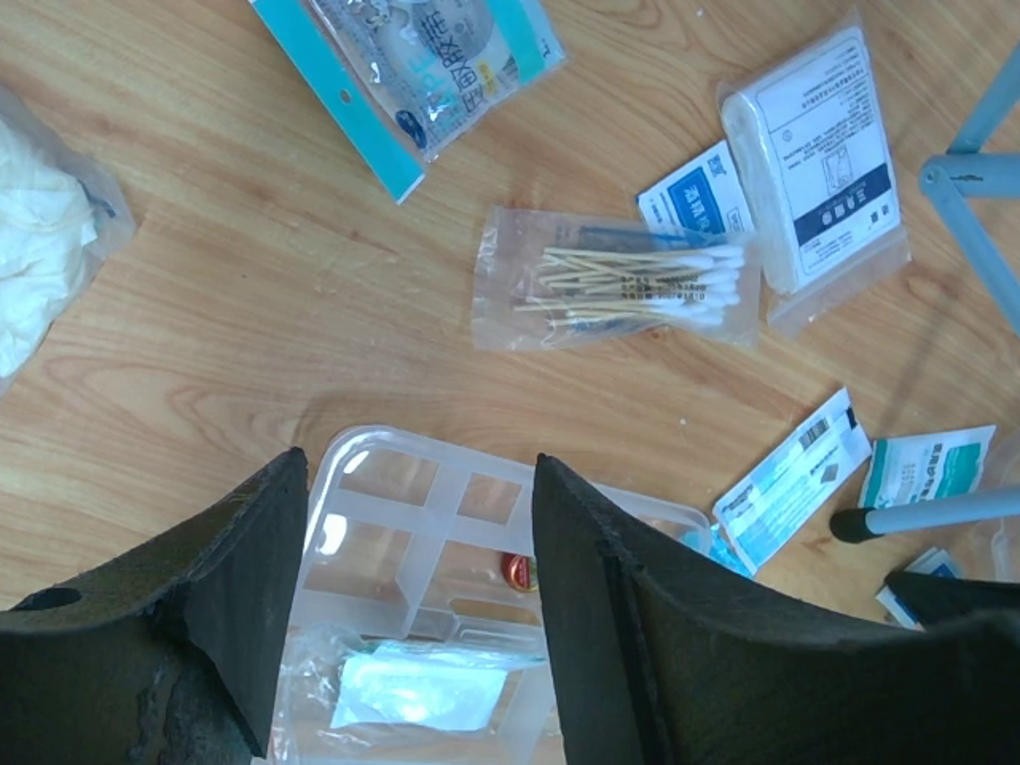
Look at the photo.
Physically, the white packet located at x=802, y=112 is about 0.12 m in length.
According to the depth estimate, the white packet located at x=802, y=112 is 0.29 m from the camera.
